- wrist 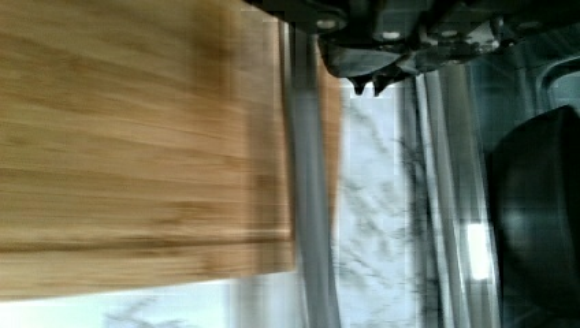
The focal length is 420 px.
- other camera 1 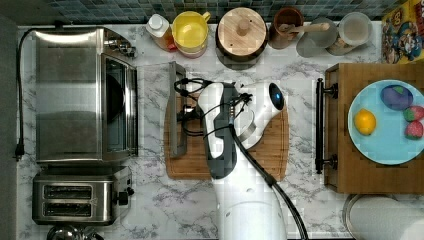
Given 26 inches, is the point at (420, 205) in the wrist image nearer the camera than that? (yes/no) Yes.
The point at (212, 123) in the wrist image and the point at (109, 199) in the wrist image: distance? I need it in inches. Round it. Just about 2 inches.
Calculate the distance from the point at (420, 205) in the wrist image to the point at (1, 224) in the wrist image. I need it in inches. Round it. Approximately 11 inches.
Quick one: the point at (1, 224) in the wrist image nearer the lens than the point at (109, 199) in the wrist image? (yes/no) Yes.
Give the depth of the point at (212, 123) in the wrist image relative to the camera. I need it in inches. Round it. About 7 inches from the camera.
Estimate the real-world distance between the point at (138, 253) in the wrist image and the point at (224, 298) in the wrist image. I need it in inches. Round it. 2 inches or so.
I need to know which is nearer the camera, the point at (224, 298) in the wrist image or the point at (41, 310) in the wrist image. the point at (41, 310) in the wrist image
